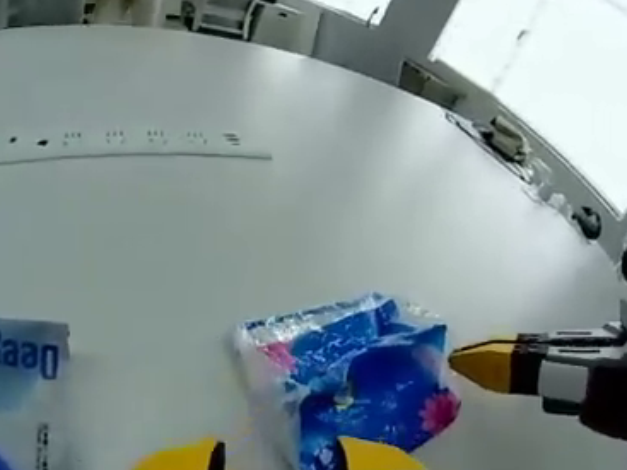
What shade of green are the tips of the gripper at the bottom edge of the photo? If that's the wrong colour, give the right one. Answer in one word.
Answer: Yellow
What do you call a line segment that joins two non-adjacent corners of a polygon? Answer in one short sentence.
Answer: It is called a diagonal.
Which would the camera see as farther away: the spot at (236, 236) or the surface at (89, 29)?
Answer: the surface at (89, 29)
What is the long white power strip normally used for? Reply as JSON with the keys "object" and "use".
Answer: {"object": "power strip", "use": "plugging several electrical devices into one power supply"}
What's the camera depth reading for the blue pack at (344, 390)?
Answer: 17.9 centimetres
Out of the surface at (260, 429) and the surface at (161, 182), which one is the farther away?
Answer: the surface at (161, 182)
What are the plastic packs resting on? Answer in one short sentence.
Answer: They are resting on a smooth, pale table or similar flat surface.
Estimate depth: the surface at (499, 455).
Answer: 20.2 centimetres
